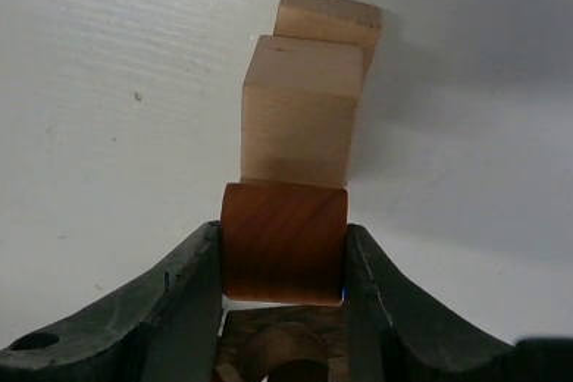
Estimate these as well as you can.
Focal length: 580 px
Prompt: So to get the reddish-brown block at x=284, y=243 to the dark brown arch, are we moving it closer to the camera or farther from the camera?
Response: farther

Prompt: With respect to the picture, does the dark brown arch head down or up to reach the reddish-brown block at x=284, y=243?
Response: up

